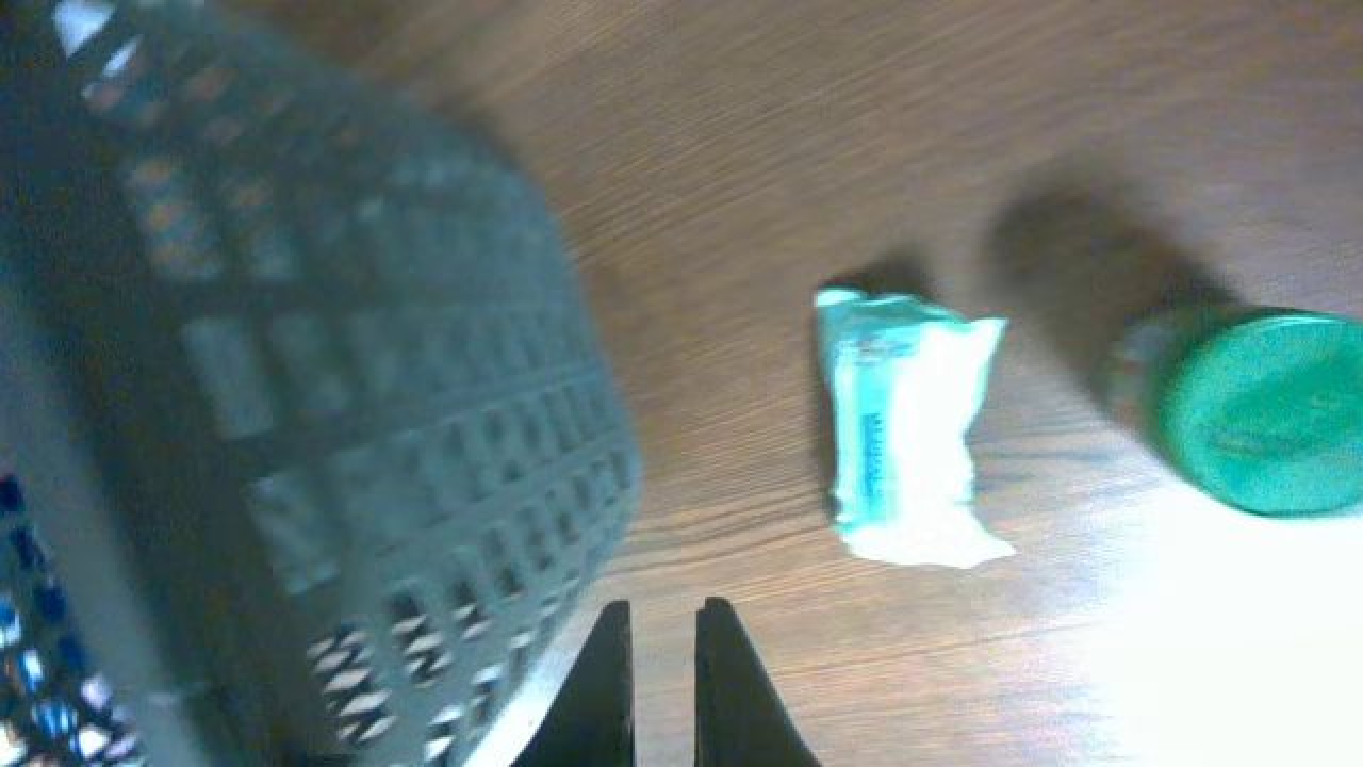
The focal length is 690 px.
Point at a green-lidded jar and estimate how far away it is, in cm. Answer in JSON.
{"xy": [1238, 376], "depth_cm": 21.4}
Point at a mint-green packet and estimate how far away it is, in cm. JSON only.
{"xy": [906, 352], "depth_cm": 28.6}
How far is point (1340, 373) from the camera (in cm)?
20.6
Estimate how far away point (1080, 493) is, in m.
0.310
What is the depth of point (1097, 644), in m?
0.317
